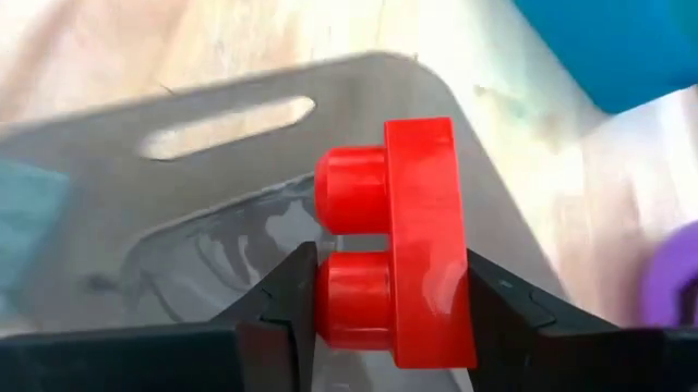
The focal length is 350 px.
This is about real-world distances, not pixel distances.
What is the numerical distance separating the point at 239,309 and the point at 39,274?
126 mm

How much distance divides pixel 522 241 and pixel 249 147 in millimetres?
170

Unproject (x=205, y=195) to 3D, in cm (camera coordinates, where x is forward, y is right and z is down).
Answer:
(16.7, -6.9, -0.1)

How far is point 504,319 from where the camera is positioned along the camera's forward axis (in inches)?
2.74

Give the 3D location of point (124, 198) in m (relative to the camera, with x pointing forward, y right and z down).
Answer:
(0.156, -0.101, 0.001)

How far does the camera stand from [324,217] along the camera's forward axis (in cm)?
10.0

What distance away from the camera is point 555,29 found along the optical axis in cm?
27.7

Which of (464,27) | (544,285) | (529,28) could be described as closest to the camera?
(544,285)

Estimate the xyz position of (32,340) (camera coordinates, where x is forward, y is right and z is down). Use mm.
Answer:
(35, -32, 14)

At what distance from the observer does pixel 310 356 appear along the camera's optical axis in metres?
0.085

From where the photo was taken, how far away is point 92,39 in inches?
6.90

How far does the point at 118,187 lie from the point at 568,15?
0.321 meters

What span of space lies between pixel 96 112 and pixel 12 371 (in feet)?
0.545

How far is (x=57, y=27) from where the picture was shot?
0.172 m

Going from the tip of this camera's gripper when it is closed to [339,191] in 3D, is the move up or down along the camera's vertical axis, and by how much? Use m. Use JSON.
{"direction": "up", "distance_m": 0.020}

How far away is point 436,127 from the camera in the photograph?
3.67 inches

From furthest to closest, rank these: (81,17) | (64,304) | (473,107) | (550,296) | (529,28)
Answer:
(529,28) → (473,107) → (81,17) → (64,304) → (550,296)

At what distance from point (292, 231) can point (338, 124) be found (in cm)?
6.9

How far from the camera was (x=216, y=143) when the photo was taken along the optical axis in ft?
0.582

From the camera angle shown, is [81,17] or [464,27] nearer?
[81,17]

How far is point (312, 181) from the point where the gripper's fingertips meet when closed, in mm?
86

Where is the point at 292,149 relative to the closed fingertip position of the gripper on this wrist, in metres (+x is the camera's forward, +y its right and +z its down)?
(0.080, -0.042, -0.044)

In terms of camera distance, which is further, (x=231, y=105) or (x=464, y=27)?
(x=464, y=27)

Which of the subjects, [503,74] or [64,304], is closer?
[64,304]

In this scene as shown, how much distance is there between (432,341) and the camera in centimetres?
8.3

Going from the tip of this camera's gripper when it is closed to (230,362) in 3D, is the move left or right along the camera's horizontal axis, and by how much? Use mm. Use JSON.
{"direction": "left", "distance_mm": 25}

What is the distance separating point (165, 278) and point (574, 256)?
23.4cm
